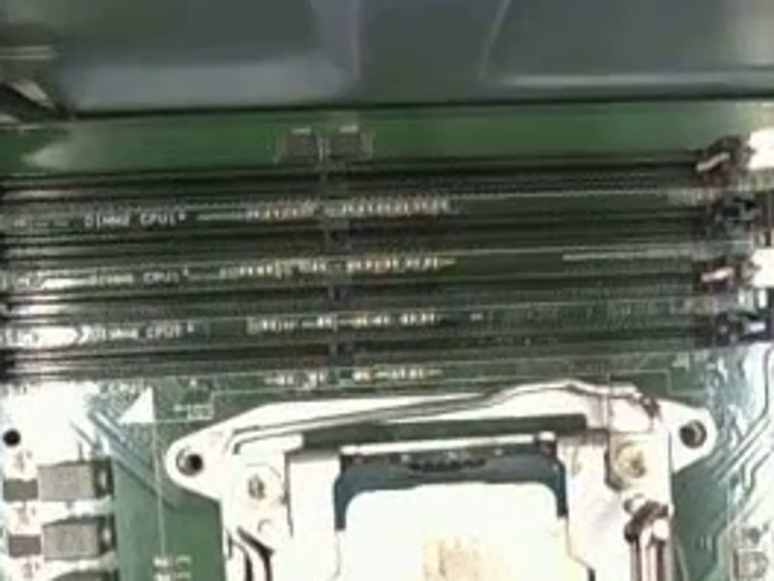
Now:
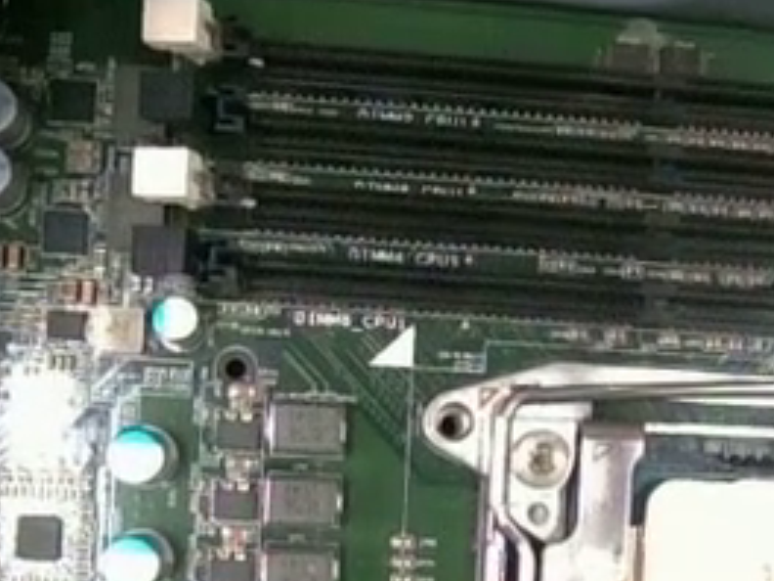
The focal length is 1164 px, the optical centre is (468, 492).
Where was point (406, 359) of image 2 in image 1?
[148, 416]
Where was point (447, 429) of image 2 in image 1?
[187, 468]
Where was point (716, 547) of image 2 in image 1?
[408, 540]
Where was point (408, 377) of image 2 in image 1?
[152, 429]
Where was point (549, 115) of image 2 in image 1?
[242, 204]
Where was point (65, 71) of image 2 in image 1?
out of view
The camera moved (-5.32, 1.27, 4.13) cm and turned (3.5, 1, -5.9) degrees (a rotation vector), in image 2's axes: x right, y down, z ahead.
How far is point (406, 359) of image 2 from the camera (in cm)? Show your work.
Same point in image 1: (148, 416)
Lens distortion: small
Without the rotation = (148, 416) rotated by (-3.5, -1, 5.9) degrees = (133, 453)
Shift in x = 133 - 406 = -273 px
Pixels from centre = 133 - 468 = -335 px
Depth = (focal length * move right - pixels from centre * move ahead) / shift = (1164 * (-5.32) - (-335) * 4.13) / (-273) = (-6192.48 - (-1383.55)) / (-273) = -4808.93 / (-273) = 17.6 cm
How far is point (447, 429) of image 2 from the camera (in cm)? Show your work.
Same point in image 1: (187, 468)
Lens distortion: small
Without the rotation = (187, 468) rotated by (-3.5, -1, 5.9) degrees = (166, 509)
Shift in x = 166 - 447 = -281 px
Pixels from centre = 166 - 468 = -302 px
Depth = (focal length * move right - pixels from centre * move ahead) / shift = (1164 * (-5.32) - (-302) * 4.13) / (-281) = (-6192.48 - (-1247.26)) / (-281) = -4945.22 / (-281) = 17.6 cm
